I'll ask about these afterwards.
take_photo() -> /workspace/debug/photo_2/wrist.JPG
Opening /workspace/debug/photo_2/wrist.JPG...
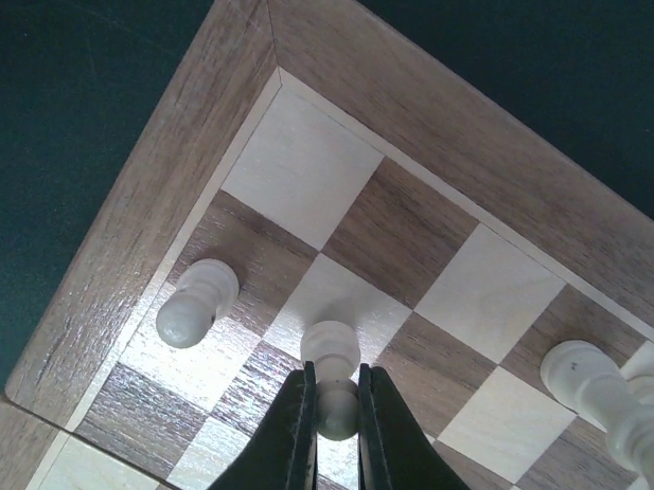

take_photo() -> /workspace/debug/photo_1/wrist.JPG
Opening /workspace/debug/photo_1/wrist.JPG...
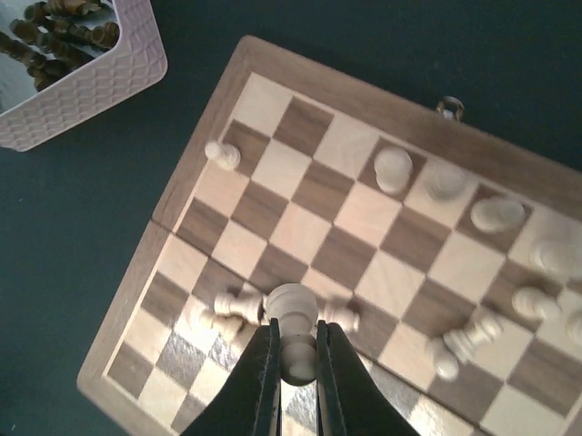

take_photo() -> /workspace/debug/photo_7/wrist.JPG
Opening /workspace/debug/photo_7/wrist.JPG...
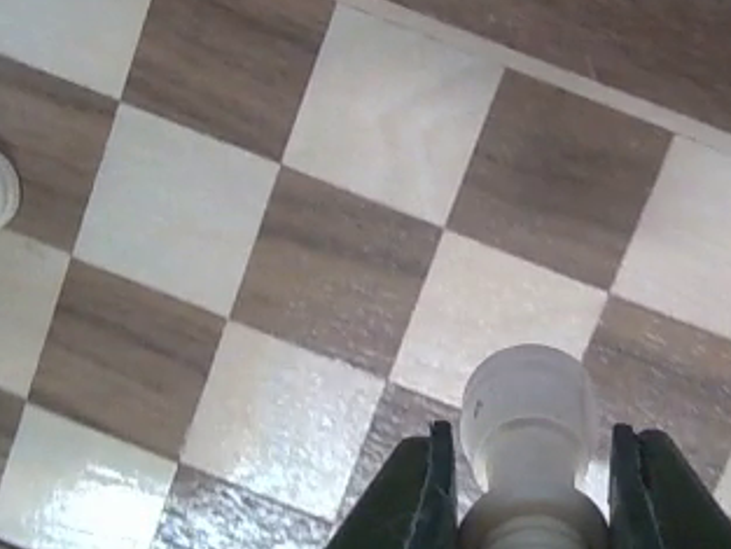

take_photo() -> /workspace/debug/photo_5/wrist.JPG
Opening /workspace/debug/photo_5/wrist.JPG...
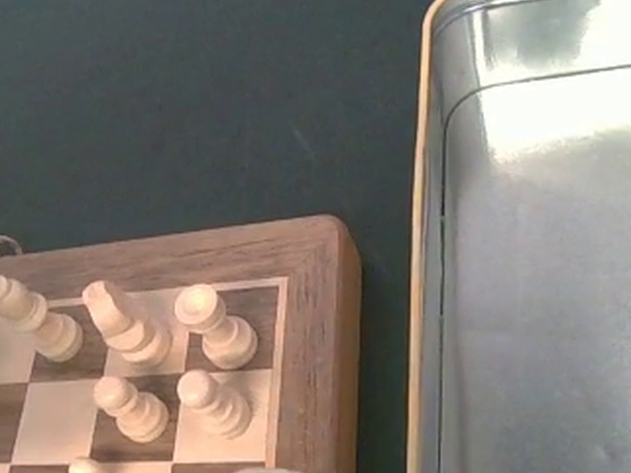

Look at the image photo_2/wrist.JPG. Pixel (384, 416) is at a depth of 0.067 m.
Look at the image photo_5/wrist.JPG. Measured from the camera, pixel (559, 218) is 0.268 m away.
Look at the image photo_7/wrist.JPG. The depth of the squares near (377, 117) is 0.156 m.
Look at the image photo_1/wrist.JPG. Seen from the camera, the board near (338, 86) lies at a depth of 0.219 m.
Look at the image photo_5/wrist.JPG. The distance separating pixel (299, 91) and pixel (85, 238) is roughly 0.111 m.
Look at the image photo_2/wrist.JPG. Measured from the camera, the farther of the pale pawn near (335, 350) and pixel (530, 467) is pixel (530, 467).
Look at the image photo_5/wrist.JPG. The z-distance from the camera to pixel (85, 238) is 0.324 m.
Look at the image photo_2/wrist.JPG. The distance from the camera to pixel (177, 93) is 0.100 m.
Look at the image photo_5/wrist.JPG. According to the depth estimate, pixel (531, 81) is 0.294 m from the camera.
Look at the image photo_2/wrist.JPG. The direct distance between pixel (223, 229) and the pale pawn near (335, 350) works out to 0.042 m.
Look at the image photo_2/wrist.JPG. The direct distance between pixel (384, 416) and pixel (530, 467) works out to 0.090 m.
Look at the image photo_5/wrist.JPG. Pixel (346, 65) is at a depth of 0.335 m.
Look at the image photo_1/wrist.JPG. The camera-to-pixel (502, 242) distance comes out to 0.192 m.
